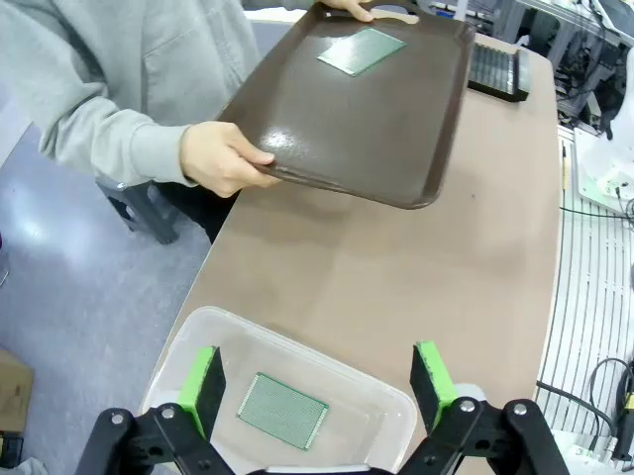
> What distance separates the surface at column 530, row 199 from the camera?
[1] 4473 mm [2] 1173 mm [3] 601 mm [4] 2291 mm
3
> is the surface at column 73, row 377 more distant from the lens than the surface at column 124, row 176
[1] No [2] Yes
2
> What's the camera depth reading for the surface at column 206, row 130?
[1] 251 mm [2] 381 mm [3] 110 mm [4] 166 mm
2
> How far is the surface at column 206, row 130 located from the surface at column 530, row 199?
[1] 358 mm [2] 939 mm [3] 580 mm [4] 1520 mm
3
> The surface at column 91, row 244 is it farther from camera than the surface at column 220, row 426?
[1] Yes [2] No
1
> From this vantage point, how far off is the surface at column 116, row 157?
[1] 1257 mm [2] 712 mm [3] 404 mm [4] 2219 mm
3
